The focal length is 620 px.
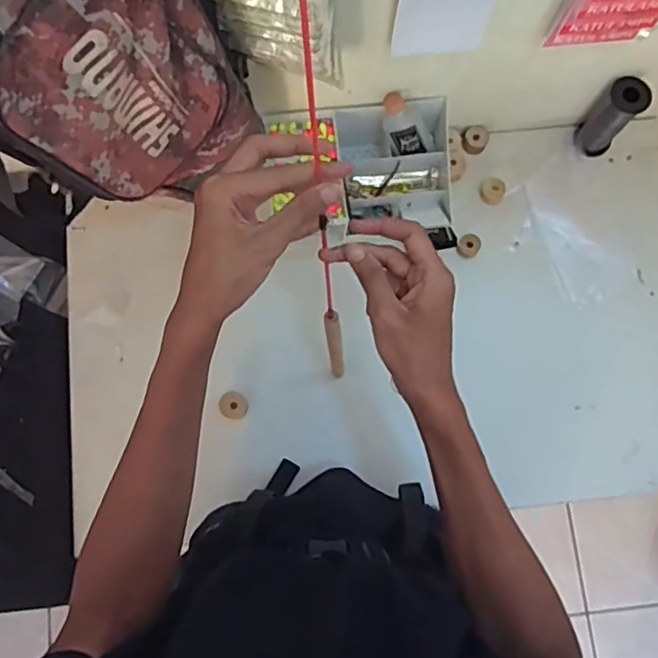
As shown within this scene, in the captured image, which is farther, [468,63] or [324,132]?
[324,132]

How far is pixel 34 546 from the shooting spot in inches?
28.82

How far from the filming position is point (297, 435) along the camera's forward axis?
770mm

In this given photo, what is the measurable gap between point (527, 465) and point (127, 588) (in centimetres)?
54.0

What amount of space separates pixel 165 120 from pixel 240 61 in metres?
0.140

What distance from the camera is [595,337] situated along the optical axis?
2.587 ft

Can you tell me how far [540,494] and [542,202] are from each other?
377 mm

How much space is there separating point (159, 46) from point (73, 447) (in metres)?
0.518

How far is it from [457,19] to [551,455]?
522 millimetres

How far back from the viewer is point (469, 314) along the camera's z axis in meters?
0.849

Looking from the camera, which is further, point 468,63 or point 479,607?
point 468,63

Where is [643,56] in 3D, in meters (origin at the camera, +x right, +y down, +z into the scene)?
(0.362, -0.314, 0.701)

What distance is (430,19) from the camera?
23.10 inches

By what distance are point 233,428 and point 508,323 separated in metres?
0.390

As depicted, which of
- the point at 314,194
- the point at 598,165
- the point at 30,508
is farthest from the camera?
the point at 598,165

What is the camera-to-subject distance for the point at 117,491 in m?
0.432

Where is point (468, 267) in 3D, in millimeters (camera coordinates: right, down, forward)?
(192, -86, 844)

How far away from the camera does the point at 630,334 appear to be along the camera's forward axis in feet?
2.567

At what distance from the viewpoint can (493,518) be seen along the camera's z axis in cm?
44.1

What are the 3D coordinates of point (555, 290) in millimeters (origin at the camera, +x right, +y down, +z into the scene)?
(298, -51, 809)

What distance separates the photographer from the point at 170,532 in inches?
17.68

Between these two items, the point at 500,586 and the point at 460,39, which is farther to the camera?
the point at 460,39

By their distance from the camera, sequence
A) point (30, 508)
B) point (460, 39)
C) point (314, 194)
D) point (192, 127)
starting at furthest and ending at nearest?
1. point (30, 508)
2. point (460, 39)
3. point (192, 127)
4. point (314, 194)
